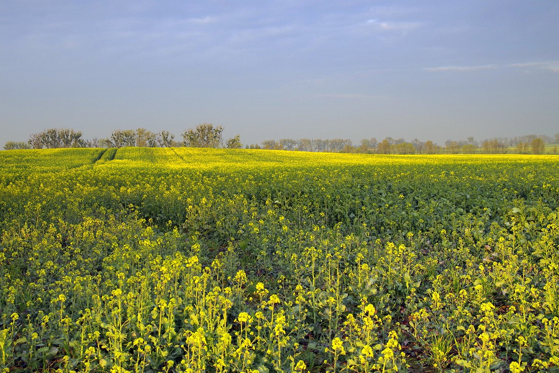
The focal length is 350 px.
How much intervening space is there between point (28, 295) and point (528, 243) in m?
9.15

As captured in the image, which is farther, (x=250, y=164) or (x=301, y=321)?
(x=250, y=164)

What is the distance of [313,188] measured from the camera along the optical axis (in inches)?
486

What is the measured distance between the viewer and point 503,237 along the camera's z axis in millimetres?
7484

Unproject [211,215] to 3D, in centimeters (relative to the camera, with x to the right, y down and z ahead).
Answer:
(-185, 80, 948)

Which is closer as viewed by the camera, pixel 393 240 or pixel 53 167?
pixel 393 240

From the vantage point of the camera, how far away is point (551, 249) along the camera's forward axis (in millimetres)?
6832

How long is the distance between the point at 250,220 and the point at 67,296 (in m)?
4.58

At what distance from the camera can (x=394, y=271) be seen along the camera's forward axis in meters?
5.77

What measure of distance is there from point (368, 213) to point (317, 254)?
14.0 feet

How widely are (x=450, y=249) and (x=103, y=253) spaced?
23.0ft

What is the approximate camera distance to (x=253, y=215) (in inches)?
357

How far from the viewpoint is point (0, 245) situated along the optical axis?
24.0 ft

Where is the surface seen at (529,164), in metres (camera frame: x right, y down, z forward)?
(18.25, -1.64, 25.59)

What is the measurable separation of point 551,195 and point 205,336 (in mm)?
12061

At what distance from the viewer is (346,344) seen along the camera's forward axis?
4.19 metres

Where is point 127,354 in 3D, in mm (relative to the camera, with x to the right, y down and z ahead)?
(-1537, 1700, 3535)

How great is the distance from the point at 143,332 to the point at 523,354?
4516 mm

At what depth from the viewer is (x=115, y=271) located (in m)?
5.92

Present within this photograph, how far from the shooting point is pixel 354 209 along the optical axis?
10648 mm

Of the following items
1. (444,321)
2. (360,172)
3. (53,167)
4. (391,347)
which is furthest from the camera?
(53,167)

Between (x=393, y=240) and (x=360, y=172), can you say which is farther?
(x=360, y=172)

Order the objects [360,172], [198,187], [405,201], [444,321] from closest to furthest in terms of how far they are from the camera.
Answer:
[444,321]
[405,201]
[198,187]
[360,172]
